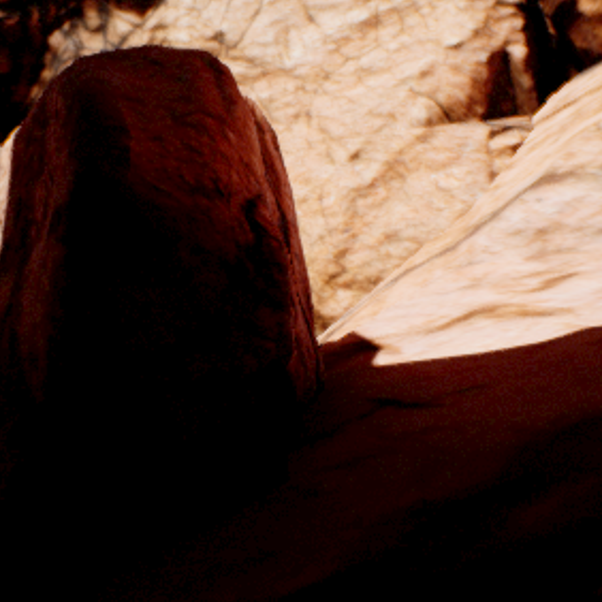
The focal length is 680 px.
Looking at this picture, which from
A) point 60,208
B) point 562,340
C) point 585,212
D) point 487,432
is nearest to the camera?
point 60,208

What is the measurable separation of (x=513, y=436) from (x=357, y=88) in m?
13.0

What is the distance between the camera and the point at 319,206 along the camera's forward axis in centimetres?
1316

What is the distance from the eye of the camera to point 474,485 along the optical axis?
3.92 meters

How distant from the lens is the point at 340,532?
383 centimetres

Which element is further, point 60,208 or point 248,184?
point 248,184

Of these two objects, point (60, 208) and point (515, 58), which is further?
point (515, 58)

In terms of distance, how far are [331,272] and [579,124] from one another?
189 inches

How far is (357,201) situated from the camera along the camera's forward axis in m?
13.1

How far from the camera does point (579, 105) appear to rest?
1392 centimetres

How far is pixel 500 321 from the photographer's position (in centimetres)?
675

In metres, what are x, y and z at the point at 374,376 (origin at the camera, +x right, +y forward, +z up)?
(0.64, 6.22, -0.69)

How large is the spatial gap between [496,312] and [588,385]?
2303 mm

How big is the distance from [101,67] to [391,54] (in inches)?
507

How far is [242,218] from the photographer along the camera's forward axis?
4.46m

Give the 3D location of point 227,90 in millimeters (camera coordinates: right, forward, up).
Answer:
(-591, 5372, 1621)

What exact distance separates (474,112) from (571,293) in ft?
31.4

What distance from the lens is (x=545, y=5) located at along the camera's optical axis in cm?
1877

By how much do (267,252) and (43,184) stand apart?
2060mm

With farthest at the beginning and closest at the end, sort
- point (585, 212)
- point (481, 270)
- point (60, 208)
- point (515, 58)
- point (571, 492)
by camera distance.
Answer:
1. point (515, 58)
2. point (585, 212)
3. point (481, 270)
4. point (60, 208)
5. point (571, 492)

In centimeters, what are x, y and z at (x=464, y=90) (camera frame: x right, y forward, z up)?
(346, 1576, 453)

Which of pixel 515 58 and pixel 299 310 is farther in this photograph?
pixel 515 58

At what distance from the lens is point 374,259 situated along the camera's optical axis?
12.2 m
